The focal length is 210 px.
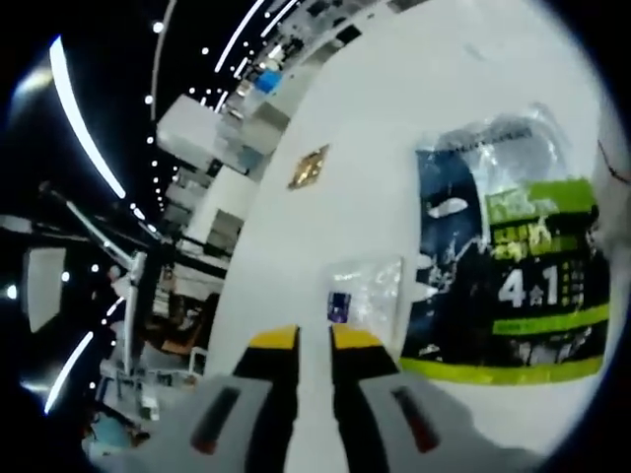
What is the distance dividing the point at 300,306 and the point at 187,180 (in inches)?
213.69

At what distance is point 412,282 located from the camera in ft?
0.356

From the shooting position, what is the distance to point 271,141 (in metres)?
3.109

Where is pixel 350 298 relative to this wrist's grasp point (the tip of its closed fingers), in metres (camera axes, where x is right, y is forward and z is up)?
(0.013, 0.012, 0.011)

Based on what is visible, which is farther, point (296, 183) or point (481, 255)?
point (296, 183)

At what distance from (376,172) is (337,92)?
0.275 meters

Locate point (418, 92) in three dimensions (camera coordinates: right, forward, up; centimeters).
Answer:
(10.8, 15.8, 15.0)

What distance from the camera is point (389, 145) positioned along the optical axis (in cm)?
16.6

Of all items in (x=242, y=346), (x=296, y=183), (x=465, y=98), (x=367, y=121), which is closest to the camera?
(x=465, y=98)

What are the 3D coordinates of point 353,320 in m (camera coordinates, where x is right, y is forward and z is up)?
(0.025, 0.129, -0.058)

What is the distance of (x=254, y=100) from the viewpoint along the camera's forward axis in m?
2.431

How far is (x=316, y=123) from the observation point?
1.078 feet

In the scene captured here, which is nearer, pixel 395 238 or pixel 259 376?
pixel 259 376

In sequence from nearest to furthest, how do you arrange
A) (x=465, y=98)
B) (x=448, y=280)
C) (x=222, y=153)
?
(x=448, y=280) < (x=465, y=98) < (x=222, y=153)

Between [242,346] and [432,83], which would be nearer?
[432,83]

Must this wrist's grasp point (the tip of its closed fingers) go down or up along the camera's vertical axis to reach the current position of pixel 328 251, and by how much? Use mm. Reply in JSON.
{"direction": "up", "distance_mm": 41}

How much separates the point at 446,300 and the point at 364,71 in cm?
38.9

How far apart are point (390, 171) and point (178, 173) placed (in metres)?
5.503

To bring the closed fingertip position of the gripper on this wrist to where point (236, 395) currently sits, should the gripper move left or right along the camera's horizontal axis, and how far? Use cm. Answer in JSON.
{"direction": "left", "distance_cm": 3.6}

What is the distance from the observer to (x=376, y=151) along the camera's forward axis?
0.178 m

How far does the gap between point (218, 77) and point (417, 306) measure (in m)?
5.927

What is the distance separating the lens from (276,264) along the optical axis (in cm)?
23.8

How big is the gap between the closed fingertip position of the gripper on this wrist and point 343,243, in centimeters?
6.3

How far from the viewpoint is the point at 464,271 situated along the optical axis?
83 mm

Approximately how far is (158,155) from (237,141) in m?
2.414

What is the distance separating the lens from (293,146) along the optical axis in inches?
14.60

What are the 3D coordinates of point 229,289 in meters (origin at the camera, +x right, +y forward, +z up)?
(-0.154, 0.336, -0.097)
